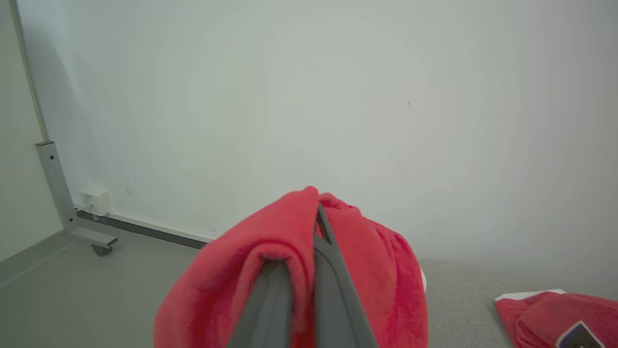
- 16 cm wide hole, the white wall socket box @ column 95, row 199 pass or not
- Yes
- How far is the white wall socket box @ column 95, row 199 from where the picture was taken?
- It's about 852 mm away.
